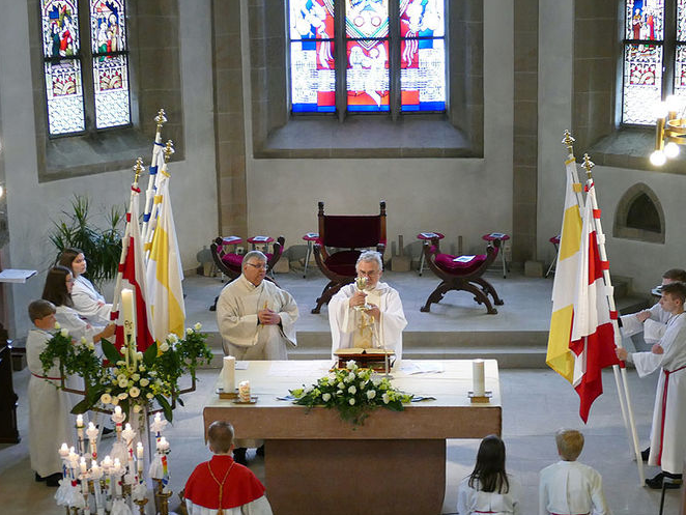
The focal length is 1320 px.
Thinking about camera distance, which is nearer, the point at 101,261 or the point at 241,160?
the point at 101,261

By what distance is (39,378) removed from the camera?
1024 centimetres

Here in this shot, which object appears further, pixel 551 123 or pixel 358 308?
pixel 551 123

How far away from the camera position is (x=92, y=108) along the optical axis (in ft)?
51.3

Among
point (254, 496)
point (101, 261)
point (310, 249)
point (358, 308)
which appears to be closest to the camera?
point (254, 496)

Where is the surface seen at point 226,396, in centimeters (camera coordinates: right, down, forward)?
(-83, 98, 936)

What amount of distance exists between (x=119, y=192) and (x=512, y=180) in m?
4.75

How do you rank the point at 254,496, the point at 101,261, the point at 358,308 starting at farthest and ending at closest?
the point at 101,261
the point at 358,308
the point at 254,496

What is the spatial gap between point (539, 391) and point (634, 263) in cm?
341

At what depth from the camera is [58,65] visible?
50.1 feet

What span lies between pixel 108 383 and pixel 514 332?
5.54m

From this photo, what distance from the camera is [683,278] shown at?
1014 centimetres

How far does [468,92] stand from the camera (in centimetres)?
1627

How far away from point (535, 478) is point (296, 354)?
385cm

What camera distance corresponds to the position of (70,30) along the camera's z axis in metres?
15.4

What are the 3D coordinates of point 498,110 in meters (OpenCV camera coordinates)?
(1.90, -1.79, 16.10)

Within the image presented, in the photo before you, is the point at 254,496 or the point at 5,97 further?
the point at 5,97

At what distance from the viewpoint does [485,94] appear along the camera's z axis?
52.9 ft

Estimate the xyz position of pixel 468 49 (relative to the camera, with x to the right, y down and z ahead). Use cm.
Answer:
(153, -254, 1613)

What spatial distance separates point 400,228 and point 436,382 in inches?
279

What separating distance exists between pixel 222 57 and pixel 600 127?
15.3ft

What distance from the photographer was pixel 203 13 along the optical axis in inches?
632

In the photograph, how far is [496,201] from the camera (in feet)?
53.6
